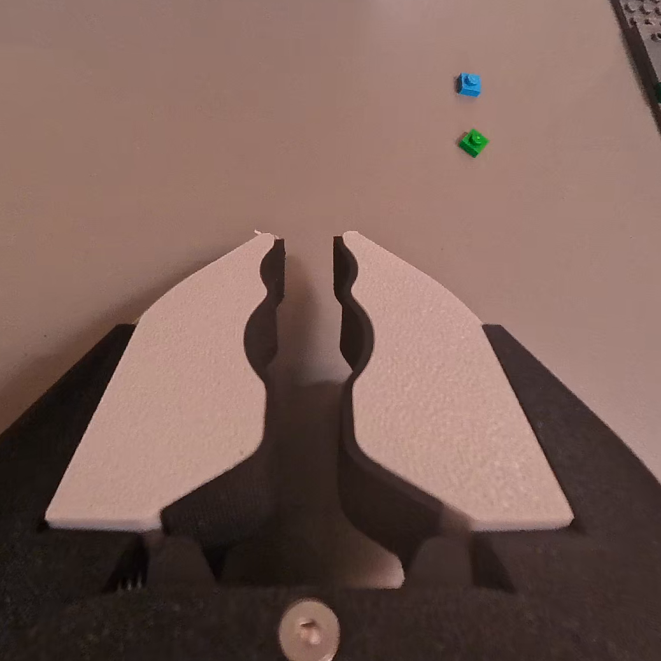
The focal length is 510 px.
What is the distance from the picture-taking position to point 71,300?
142 mm

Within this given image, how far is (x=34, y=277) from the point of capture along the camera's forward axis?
14.1 centimetres

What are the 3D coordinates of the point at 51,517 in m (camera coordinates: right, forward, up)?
(-0.035, 0.065, -0.022)

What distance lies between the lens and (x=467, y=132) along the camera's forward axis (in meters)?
0.184

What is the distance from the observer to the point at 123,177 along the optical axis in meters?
0.155

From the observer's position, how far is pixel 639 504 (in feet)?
0.230

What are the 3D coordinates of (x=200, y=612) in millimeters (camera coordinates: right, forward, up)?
(-13, 54, -27)

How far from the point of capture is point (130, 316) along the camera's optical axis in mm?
145

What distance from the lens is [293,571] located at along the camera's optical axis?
13.9cm

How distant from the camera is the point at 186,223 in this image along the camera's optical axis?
15.5 centimetres

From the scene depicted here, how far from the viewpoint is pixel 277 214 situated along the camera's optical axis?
0.535 feet
